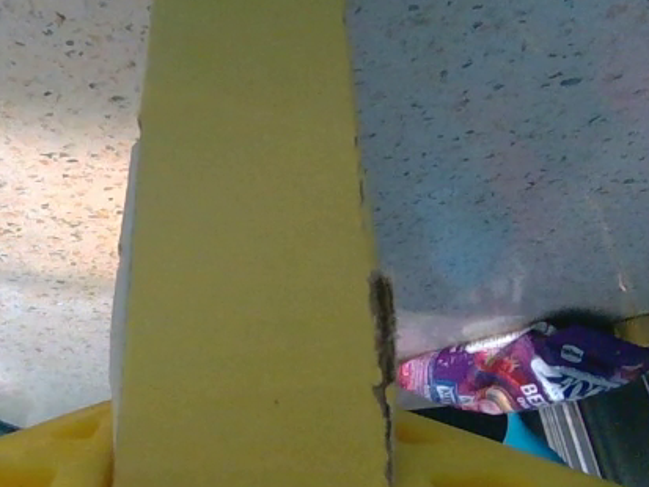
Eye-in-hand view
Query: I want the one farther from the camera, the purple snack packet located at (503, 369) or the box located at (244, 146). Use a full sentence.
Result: Checking the purple snack packet located at (503, 369) against the box located at (244, 146), the farther from the camera turns out to be the purple snack packet.
